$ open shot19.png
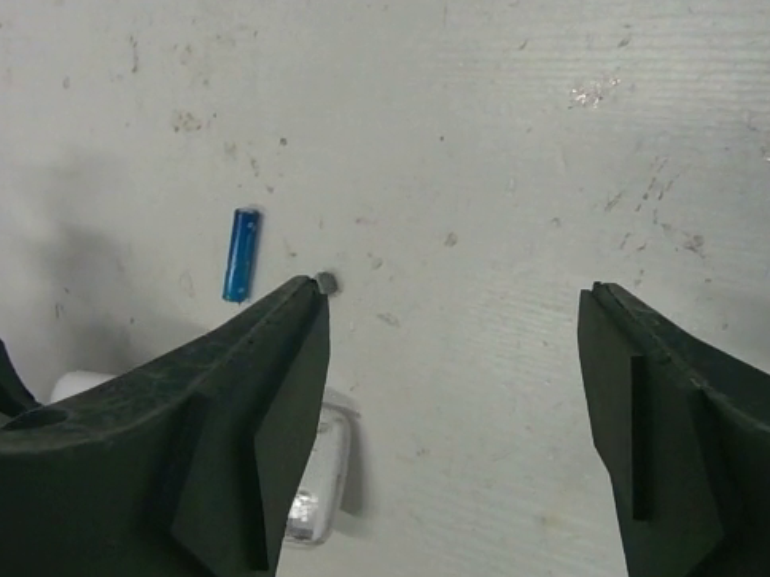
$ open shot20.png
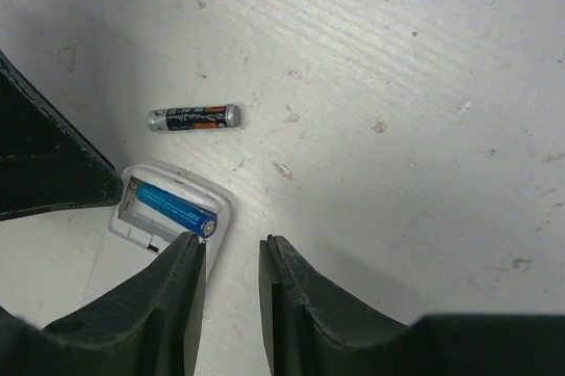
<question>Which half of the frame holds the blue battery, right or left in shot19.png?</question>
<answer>Left</answer>
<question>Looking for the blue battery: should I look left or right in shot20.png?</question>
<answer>Left</answer>
